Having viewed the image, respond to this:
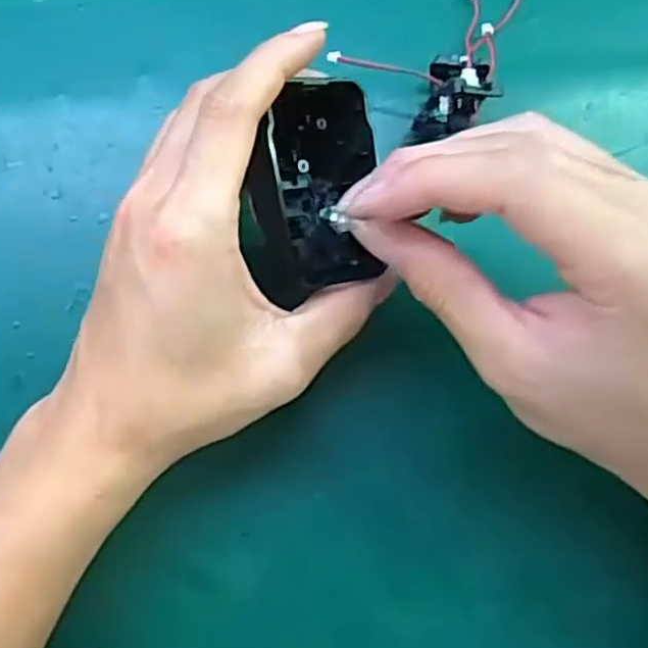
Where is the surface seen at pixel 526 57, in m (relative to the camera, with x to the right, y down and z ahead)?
(0.090, -0.121, 0.341)

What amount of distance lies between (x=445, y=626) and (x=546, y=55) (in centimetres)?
24.0

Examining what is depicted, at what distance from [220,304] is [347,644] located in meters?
0.156

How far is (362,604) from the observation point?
0.310 meters

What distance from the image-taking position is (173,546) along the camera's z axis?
285mm

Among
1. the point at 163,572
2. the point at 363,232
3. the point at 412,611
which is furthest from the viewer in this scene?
the point at 412,611

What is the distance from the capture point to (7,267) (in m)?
0.295

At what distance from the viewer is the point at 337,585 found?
307 millimetres

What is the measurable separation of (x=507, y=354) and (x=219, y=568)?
0.457ft

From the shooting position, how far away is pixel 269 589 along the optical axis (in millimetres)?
300

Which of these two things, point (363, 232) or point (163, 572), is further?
point (163, 572)

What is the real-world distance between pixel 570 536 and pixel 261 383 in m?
0.137

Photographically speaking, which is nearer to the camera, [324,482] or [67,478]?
[67,478]

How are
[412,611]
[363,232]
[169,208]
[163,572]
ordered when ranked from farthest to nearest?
[412,611]
[163,572]
[363,232]
[169,208]

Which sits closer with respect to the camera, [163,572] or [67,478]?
[67,478]

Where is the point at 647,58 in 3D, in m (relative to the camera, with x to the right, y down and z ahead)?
(0.140, -0.117, 0.339)

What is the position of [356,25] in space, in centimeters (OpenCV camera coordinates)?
(1.5, -13.5, 32.7)

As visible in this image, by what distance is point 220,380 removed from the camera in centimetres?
23.2

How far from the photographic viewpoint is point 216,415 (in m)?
0.236

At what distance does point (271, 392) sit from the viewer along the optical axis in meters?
0.238

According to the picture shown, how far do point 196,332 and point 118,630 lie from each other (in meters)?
0.123

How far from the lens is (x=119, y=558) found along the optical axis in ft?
0.900

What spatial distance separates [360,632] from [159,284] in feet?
0.552
